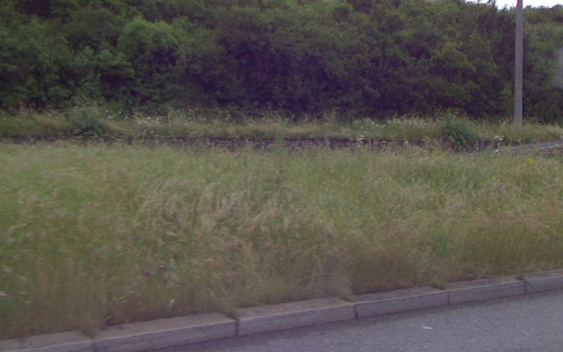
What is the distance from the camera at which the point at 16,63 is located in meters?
21.2

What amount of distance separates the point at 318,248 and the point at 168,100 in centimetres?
1860

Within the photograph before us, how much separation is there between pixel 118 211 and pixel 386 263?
2.85 metres

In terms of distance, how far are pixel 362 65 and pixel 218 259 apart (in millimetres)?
24018

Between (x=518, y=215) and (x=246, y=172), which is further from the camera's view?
(x=246, y=172)

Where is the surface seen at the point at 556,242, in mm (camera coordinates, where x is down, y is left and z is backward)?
(789, -3378, -7854)

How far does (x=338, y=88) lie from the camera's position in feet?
91.7

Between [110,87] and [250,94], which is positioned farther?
[250,94]

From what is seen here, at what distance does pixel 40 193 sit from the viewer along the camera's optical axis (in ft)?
21.1

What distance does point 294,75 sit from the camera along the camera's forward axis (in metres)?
25.8

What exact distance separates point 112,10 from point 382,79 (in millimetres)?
11865

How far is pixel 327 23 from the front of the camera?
27.8 m

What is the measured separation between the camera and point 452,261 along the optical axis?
22.7ft

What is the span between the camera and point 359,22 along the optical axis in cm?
2882

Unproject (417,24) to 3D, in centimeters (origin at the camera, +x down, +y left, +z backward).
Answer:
(-712, -664, -3102)

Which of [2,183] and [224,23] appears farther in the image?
[224,23]

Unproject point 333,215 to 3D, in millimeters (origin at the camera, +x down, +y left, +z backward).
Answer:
(424, -580, -7083)

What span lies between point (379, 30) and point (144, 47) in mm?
10979

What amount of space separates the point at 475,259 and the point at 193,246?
11.0 ft

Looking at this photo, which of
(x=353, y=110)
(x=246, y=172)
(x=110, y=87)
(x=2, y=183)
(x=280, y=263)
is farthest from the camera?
(x=353, y=110)

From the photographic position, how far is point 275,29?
2580cm

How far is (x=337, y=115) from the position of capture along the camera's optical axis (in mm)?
27132

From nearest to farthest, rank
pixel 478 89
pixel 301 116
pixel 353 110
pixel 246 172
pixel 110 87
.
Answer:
pixel 246 172 < pixel 110 87 < pixel 301 116 < pixel 353 110 < pixel 478 89
